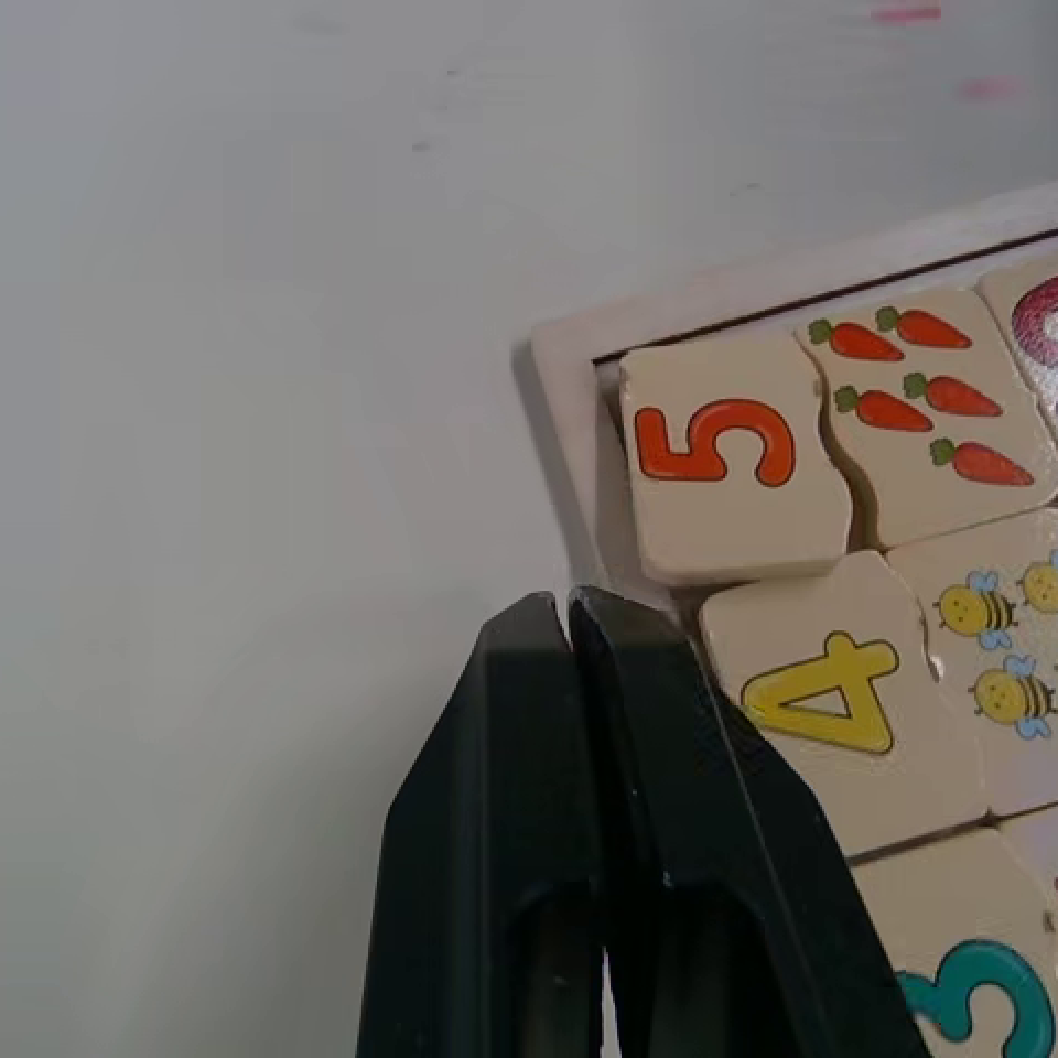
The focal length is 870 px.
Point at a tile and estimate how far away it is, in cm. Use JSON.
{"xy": [940, 435], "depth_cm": 12.1}
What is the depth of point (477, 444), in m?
0.130
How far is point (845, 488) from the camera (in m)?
0.119
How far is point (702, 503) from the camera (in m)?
0.121
